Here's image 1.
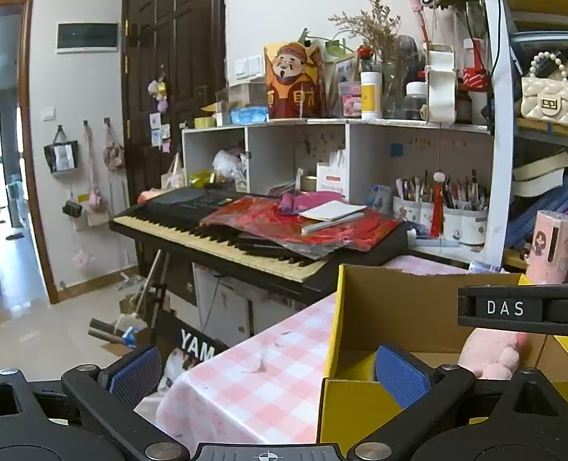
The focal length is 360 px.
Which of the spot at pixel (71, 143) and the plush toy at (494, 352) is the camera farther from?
The spot at pixel (71, 143)
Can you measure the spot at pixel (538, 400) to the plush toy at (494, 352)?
0.30 metres
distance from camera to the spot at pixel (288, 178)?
1.34 metres
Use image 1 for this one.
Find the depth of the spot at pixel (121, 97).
2.29 metres
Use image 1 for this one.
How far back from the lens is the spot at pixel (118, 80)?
2.24 metres
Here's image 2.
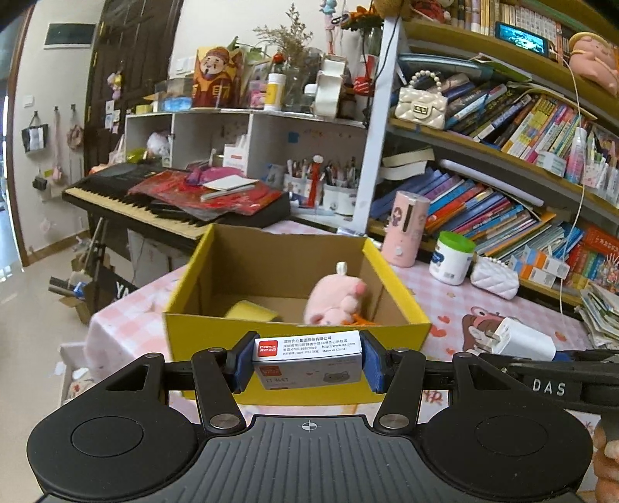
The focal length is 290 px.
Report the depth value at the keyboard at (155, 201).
0.66 metres
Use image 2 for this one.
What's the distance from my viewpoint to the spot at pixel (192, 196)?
0.70 metres
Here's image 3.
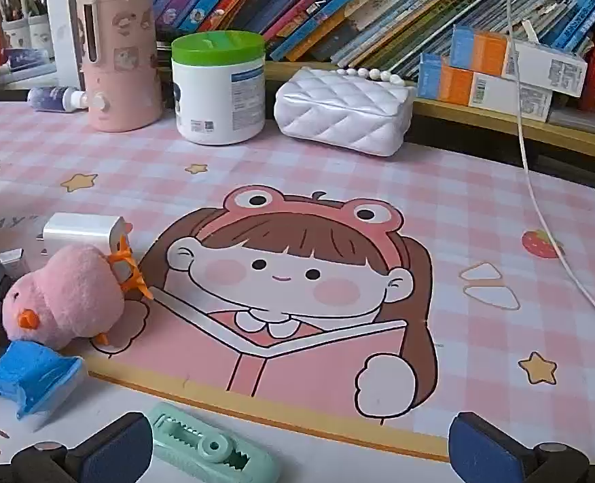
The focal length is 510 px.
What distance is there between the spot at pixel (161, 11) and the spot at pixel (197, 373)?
0.53 metres
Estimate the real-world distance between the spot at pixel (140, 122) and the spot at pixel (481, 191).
0.36 metres
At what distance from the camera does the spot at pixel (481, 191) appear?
0.45 metres
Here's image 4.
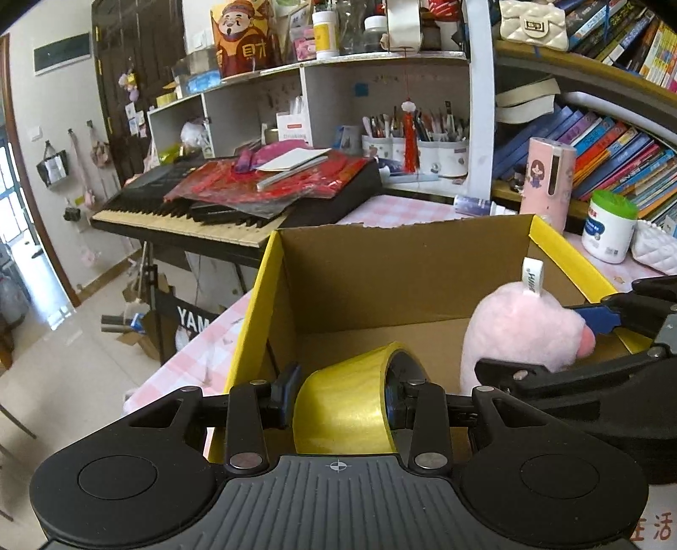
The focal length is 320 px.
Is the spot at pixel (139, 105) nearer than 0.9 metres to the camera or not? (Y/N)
N
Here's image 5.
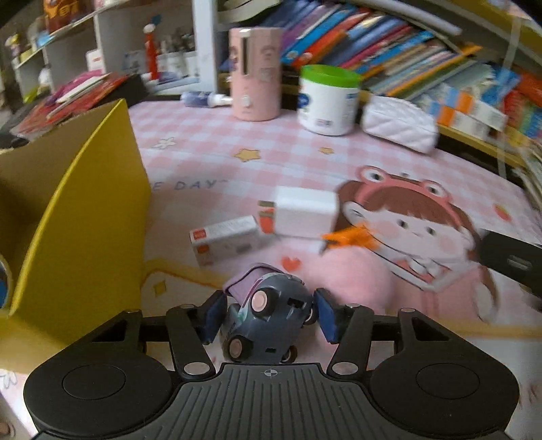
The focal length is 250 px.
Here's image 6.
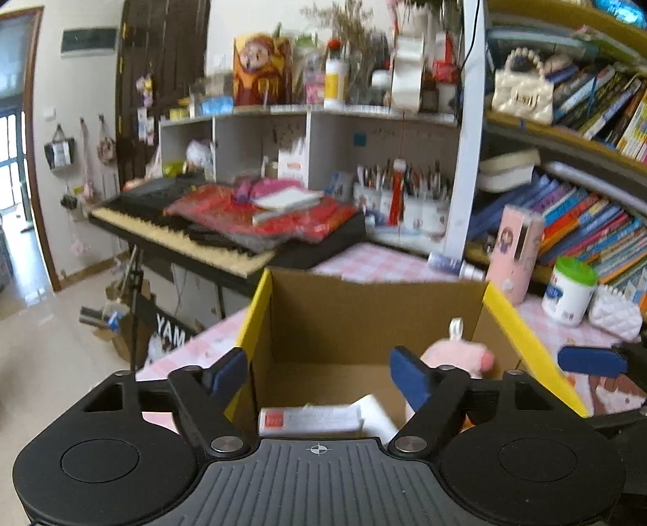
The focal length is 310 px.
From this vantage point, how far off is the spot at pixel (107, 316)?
1.17 metres
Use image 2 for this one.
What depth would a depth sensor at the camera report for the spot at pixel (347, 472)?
0.04 metres
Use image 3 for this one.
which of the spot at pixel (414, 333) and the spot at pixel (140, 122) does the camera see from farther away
The spot at pixel (140, 122)
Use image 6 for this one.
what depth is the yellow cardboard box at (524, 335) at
0.23 metres
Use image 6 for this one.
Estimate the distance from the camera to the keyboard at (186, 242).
0.64 metres
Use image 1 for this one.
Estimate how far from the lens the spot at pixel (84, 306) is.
2.11 metres
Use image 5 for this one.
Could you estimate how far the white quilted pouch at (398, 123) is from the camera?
0.34 metres
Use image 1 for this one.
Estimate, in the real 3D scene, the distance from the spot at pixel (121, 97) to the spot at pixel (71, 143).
0.52 metres
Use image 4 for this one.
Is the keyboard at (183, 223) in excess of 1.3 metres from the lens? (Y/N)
N
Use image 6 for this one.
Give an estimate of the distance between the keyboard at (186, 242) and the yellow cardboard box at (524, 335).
0.64 metres
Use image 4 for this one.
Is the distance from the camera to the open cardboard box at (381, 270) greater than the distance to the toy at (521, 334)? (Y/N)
Y
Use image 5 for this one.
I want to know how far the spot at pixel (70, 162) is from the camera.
0.21 metres
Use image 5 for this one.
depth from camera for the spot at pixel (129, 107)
0.49 metres
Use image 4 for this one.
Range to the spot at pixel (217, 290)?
1.26 metres
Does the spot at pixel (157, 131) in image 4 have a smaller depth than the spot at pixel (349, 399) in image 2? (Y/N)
N
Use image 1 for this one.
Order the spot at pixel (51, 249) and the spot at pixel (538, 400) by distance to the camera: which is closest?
The spot at pixel (538, 400)
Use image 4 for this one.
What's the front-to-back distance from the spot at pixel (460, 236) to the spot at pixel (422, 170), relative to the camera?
0.48 metres
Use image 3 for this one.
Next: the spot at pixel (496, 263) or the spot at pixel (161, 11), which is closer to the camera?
The spot at pixel (496, 263)
